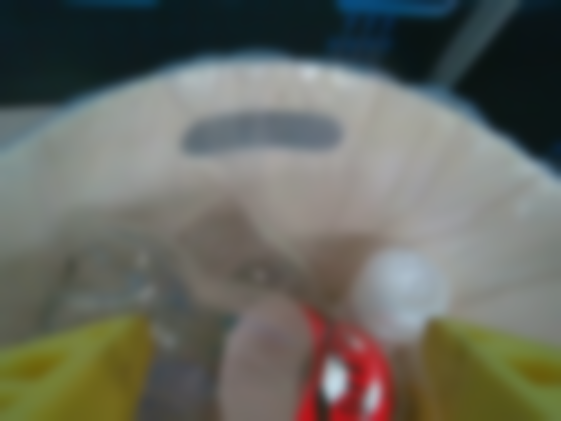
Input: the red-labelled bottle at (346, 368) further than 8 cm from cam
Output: Yes.
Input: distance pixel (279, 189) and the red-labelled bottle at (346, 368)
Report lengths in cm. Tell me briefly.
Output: 10.9 cm
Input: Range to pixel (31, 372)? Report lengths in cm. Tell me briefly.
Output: Around 7.0 cm.
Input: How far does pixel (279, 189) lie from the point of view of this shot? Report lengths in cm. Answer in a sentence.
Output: Pixel (279, 189) sits about 21.7 cm away.
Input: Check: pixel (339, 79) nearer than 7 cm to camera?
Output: No.
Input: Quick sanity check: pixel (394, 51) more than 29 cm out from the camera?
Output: Yes.
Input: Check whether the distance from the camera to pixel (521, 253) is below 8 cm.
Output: No.
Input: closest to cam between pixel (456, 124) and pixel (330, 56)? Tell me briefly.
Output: pixel (456, 124)
